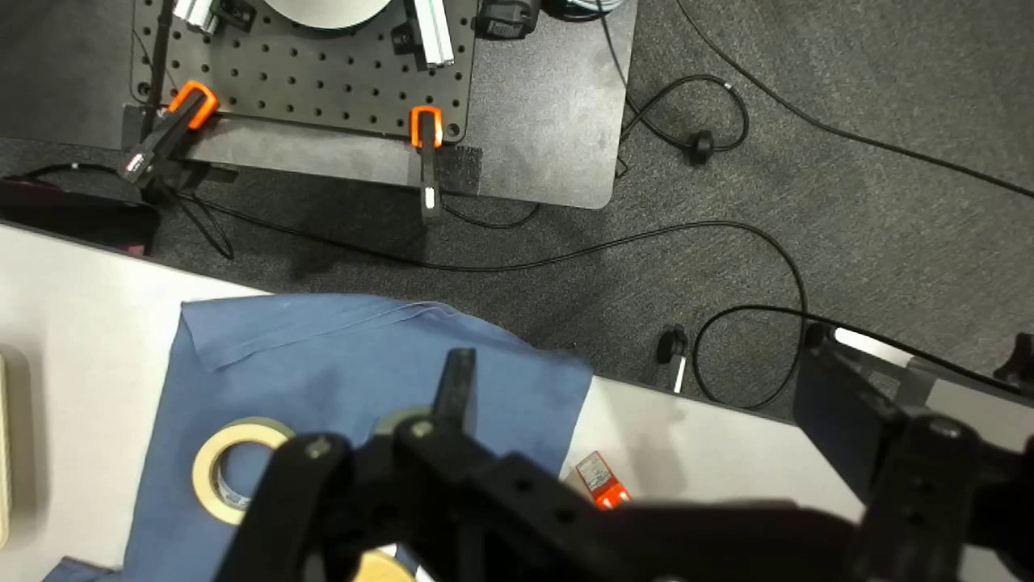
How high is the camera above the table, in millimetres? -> ~621 millimeters
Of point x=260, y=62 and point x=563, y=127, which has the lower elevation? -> point x=563, y=127
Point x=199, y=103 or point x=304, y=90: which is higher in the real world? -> point x=199, y=103
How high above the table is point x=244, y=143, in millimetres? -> ~17 millimeters
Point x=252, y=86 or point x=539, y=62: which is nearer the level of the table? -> point x=539, y=62
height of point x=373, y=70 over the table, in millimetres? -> ~25 millimeters
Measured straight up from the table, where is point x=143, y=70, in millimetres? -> ~25 millimeters
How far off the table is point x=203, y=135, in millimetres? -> ~17 millimeters
